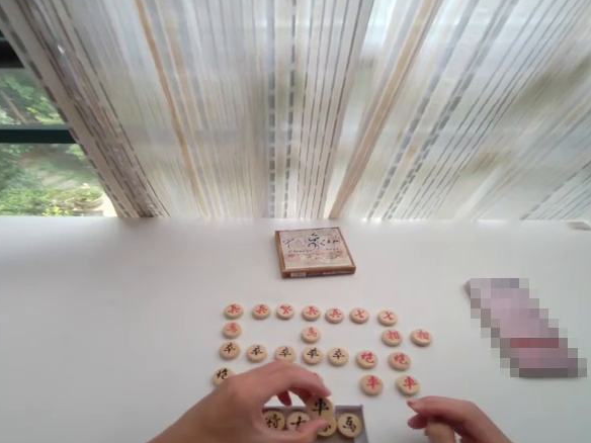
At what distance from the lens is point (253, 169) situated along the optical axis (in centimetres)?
51.9

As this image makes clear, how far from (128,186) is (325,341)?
45.0 centimetres

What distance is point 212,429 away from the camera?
0.746ft

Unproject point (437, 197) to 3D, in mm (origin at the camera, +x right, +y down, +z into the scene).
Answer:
(248, -55, 588)

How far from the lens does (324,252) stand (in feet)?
1.68

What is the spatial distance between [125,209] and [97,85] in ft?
0.98

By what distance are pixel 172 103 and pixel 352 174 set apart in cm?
28.8

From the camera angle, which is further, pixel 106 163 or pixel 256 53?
pixel 106 163

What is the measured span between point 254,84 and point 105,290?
0.44 meters

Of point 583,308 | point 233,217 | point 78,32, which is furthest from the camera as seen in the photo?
point 233,217

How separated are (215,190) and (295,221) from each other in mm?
175

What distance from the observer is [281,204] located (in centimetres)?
60.7

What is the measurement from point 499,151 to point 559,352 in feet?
1.23

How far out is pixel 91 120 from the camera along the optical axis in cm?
40.8

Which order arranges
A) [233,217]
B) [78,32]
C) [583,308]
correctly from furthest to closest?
[233,217], [583,308], [78,32]

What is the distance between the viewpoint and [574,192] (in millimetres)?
610

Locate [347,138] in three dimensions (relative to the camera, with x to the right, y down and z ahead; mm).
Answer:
(76, -164, 499)

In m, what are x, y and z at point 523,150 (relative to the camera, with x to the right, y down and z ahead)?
(0.326, -0.134, 0.496)

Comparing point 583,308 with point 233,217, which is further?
point 233,217

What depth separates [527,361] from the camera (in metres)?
0.40

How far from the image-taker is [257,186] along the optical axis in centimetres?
55.9

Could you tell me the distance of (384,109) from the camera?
0.42m
